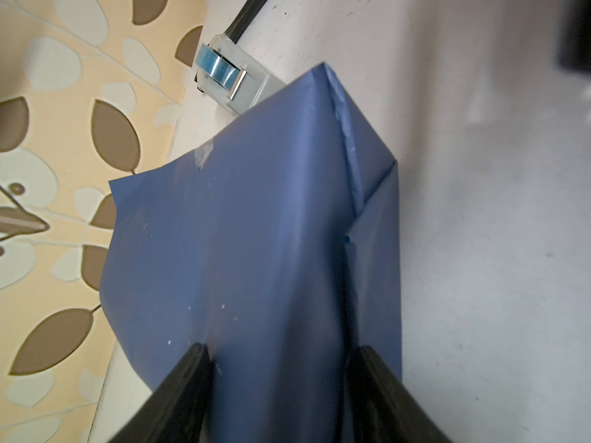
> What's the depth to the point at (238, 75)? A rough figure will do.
23 cm
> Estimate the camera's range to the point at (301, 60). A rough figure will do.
23 cm
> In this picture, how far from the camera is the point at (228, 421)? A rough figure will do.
8 cm
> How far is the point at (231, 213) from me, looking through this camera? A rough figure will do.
10 cm
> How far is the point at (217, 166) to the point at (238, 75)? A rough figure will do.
15 cm
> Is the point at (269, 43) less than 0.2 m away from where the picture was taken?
no
